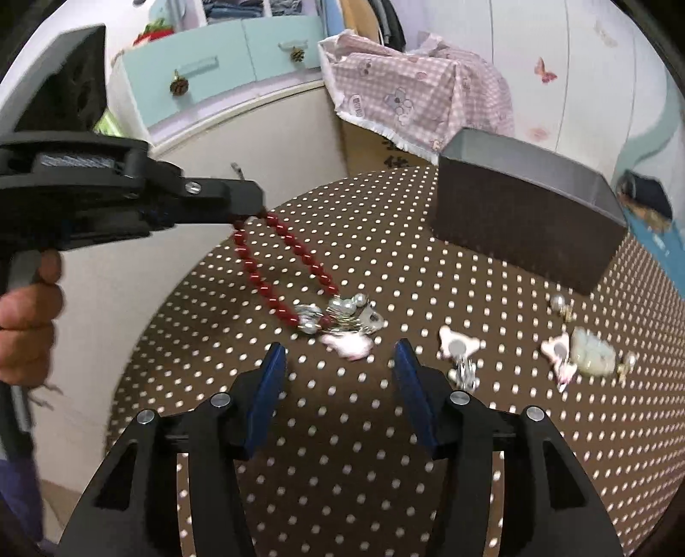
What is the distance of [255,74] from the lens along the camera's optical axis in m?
0.600

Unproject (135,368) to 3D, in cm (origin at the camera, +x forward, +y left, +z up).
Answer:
(15.3, 15.5, -6.3)

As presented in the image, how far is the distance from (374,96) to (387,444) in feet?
2.865

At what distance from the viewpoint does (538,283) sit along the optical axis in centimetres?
15.1

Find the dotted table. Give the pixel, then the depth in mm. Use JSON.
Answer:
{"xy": [343, 429], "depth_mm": 116}

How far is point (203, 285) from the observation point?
0.199m

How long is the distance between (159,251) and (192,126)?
0.353 metres

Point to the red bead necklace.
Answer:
(282,274)

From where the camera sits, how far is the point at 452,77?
48.7 cm

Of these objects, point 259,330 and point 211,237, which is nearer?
point 259,330

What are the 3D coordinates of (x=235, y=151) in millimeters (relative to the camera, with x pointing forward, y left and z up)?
(595, 269, 353)

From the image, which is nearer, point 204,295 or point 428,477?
point 428,477

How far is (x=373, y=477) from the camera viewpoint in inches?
3.85

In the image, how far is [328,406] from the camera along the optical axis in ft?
0.410

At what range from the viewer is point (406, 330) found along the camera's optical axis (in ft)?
0.485

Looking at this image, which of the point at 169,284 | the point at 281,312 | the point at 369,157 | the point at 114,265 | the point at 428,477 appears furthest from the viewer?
the point at 369,157

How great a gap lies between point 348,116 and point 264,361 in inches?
34.10

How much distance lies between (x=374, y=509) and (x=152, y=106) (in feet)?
2.623

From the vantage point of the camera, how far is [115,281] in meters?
0.447
